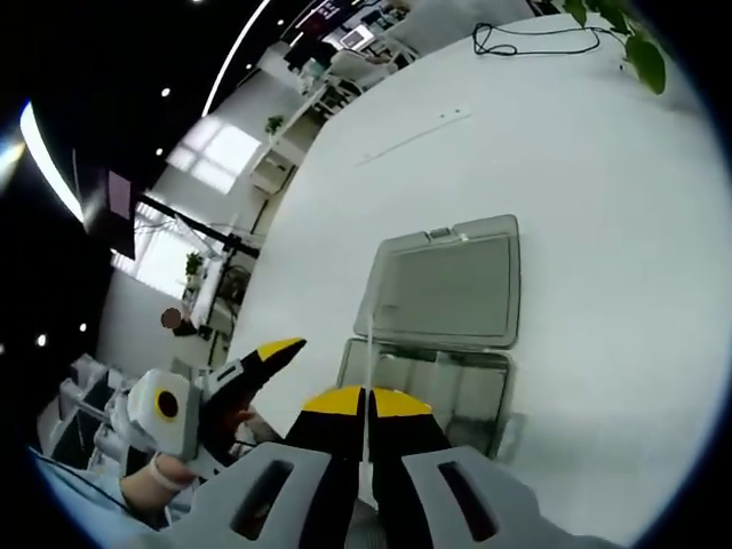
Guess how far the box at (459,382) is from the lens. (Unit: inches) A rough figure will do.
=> 7 inches.
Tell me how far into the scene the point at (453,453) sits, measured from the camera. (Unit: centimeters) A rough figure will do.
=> 6 centimeters.
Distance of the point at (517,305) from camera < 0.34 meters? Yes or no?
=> Yes.
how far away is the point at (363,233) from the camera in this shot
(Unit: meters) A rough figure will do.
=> 0.38 meters.
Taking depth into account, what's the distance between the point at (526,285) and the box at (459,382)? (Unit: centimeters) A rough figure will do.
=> 10 centimeters.
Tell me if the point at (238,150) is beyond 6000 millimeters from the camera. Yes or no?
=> No.
